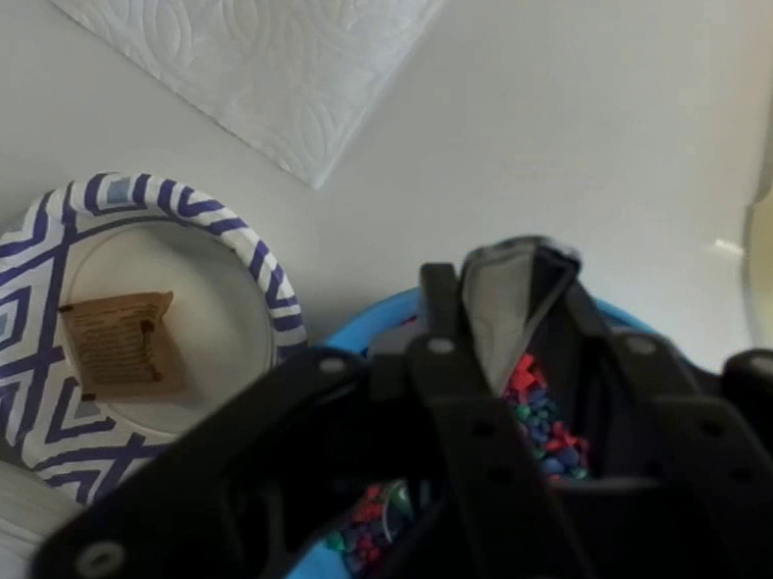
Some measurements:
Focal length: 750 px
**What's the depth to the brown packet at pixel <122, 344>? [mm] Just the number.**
335

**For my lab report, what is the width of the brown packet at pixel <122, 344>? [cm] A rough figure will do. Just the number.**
5

